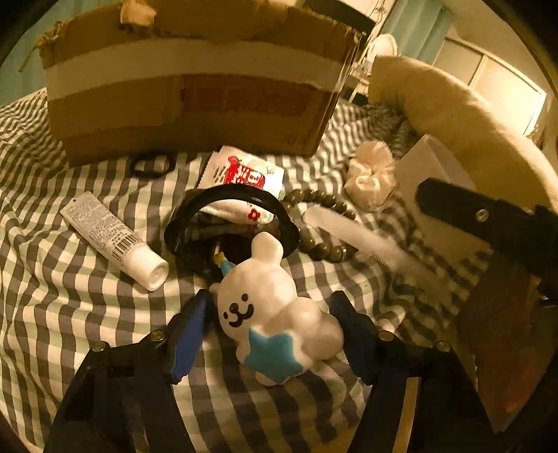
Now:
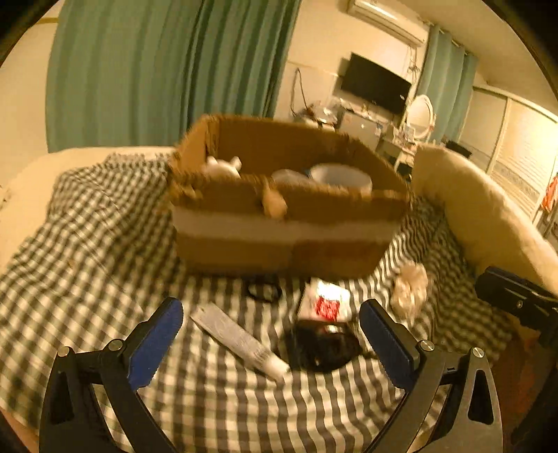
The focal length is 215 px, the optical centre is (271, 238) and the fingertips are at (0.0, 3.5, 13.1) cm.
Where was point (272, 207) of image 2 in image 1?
[134, 14]
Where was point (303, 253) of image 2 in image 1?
[201, 100]
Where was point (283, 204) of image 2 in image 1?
[150, 12]
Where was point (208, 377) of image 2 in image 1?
[54, 284]
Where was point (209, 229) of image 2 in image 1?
[76, 81]
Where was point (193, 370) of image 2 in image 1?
[40, 273]
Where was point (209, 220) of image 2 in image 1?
[74, 68]
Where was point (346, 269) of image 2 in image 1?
[274, 135]
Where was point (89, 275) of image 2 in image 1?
out of view
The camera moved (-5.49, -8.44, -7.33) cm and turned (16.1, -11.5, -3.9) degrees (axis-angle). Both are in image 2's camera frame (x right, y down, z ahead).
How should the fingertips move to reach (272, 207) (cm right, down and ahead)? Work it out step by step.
Same point in image 1: (134, 14)
Lens distortion: too large to triangulate
Depth ≈ 16.5 cm
Right of the camera = (x - centre x) · depth / focal length = (272 - 271) · 16.5 / 215 = 0.1 cm
Down from the camera = (y - centre y) · depth / focal length = (207 - 238) · 16.5 / 215 = -2.4 cm
Offset = (right, down, depth) - fingertips = (0.1, -2.4, 16.5) - (0.0, 3.5, 13.1) = (0.1, -5.9, 3.4) cm
Between the fingers? no
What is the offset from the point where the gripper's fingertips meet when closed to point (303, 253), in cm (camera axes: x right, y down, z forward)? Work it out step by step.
Same point in image 1: (201, 100)
Lens distortion: too large to triangulate
Depth ≈ 23.6 cm
Right of the camera = (x - centre x) · depth / focal length = (303 - 271) · 23.6 / 215 = 3.5 cm
Down from the camera = (y - centre y) · depth / focal length = (253 - 238) · 23.6 / 215 = 1.6 cm
Offset = (right, down, depth) - fingertips = (3.5, 1.6, 23.6) - (0.0, 3.5, 13.1) = (3.5, -1.9, 10.5) cm
Between the fingers? no
